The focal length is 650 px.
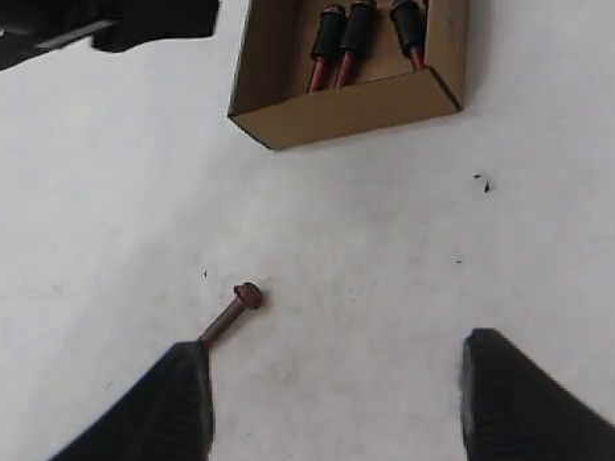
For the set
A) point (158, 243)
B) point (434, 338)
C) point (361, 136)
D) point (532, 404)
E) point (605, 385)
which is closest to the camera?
point (532, 404)

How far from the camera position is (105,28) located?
0.310m

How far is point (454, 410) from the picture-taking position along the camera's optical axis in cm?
33.7

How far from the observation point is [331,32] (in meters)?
0.463

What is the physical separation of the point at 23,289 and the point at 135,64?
0.233m

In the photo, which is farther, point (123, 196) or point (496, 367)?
point (123, 196)

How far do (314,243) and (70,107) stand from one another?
365 millimetres

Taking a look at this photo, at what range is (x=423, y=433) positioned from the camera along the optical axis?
0.342 meters

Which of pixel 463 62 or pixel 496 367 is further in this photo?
pixel 463 62

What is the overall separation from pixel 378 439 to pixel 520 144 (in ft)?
0.601

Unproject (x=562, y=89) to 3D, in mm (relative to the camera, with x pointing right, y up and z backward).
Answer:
(148, 82, -371)

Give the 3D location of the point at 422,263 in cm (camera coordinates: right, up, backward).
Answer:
(6.7, -1.9, -37.9)

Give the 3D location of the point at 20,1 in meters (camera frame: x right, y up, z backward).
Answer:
(-0.124, 0.099, -0.282)

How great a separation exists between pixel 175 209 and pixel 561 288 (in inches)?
11.93

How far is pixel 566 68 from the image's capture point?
374 millimetres

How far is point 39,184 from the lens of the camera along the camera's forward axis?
0.640m

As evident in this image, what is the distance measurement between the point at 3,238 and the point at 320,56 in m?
0.371

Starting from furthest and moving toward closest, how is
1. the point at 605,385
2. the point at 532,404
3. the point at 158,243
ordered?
the point at 158,243 > the point at 605,385 > the point at 532,404

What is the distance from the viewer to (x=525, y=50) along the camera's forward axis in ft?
1.292

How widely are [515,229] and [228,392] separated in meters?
0.205

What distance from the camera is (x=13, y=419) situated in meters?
0.524

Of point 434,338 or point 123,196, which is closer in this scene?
point 434,338

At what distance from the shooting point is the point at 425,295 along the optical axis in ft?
1.214
